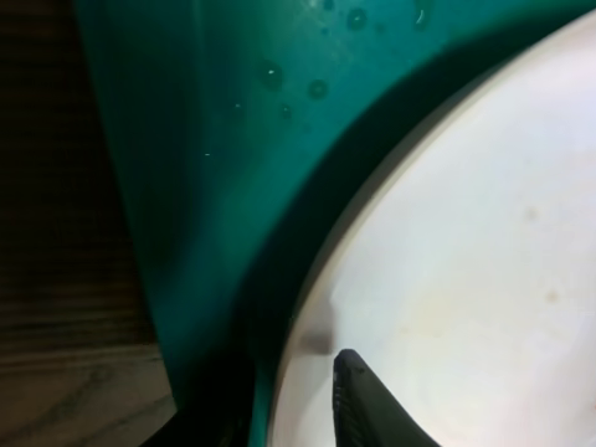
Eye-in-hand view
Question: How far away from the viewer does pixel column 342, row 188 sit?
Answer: 0.088 metres

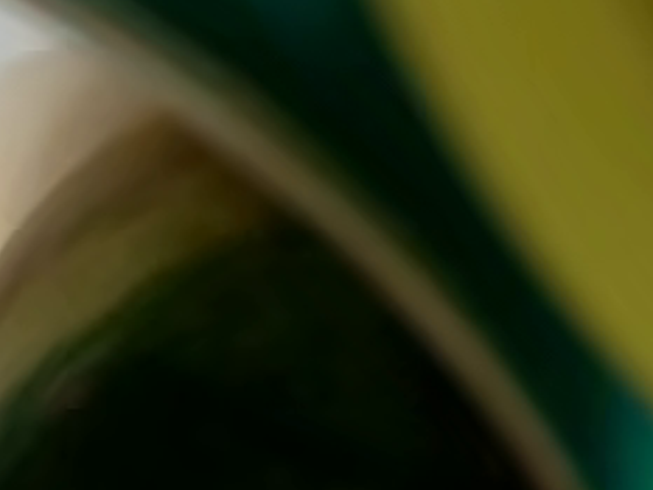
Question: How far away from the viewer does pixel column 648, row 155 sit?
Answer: 0.078 metres

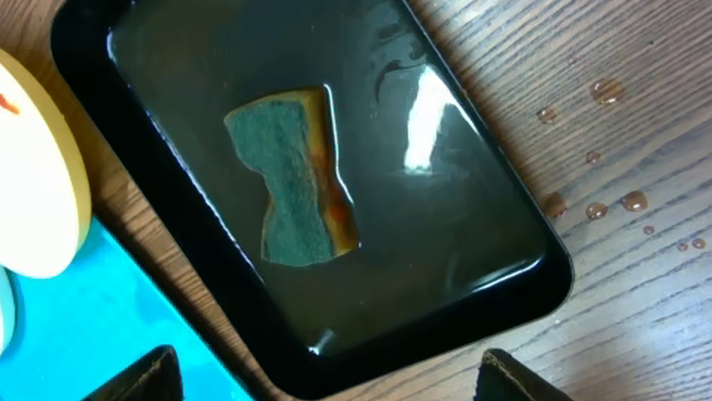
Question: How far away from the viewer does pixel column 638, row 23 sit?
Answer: 0.215 metres

